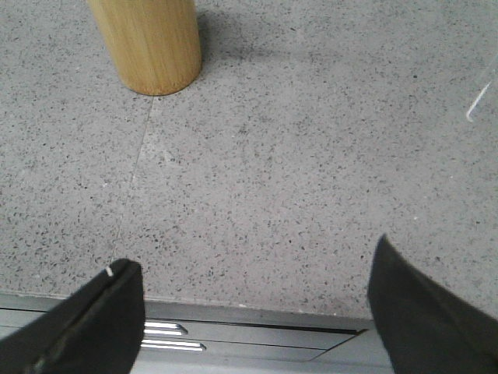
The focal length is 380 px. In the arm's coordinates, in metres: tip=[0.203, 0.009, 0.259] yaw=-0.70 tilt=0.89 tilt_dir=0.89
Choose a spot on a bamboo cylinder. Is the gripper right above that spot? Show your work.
Bamboo cylinder: at (151, 35)
Spot straight below the gripper: (264, 348)
Error right in the picture: about -0.076 m
Error up in the picture: about 0.208 m
Picture right, in the arm's axes = (cos(yaw), sin(yaw)) = (cos(-0.70), sin(-0.70)) = (0.765, -0.644)
Picture up, in the arm's axes = (-sin(yaw), cos(yaw)) = (0.644, 0.765)
Move = error right * picture right + error up * picture up = -0.076 * (0.765, -0.644) + 0.208 * (0.644, 0.765) = (0.076, 0.208) m
Target = tip + move = (0.203, 0.009) + (0.076, 0.208) = (0.279, 0.217) m
Length of the move = sqrt(0.076^2 + 0.208^2) = 0.221 m
Lined up (within 0.02 m)? 0.221 >= 0.02, so no
